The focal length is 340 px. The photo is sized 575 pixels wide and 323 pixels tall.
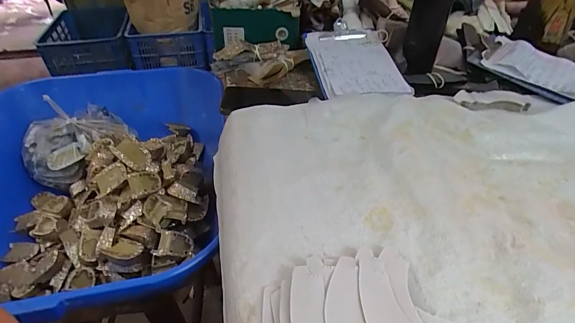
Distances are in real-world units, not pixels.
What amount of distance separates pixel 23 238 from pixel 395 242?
659 millimetres

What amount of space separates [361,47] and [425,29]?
0.391 ft

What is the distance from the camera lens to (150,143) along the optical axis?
60.8 cm

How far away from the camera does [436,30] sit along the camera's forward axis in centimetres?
61.5

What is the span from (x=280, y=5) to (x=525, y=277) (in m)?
0.59

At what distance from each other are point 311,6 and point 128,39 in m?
1.38

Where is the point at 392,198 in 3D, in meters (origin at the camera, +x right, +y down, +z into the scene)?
(0.123, 0.043, 0.398)

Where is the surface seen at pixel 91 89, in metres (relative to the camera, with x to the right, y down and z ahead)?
(-0.519, -0.191, 0.898)

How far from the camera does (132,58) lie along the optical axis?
1.77 meters

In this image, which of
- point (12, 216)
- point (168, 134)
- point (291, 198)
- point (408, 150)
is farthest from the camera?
point (168, 134)

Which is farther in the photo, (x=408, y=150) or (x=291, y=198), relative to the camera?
(x=408, y=150)

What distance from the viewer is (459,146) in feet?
1.56

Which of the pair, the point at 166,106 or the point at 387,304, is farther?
the point at 166,106

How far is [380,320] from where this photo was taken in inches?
10.55

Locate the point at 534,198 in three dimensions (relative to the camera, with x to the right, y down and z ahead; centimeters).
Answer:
(29.4, 4.5, 40.4)

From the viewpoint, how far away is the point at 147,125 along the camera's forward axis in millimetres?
933

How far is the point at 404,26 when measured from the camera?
2.177ft

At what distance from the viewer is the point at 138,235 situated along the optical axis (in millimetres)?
527

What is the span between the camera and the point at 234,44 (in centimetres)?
63.9

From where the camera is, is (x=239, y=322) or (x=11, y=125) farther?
(x=11, y=125)

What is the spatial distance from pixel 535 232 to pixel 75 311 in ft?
2.20

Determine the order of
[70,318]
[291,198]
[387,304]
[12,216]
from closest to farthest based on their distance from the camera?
[387,304]
[291,198]
[70,318]
[12,216]

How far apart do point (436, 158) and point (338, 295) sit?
0.865 ft
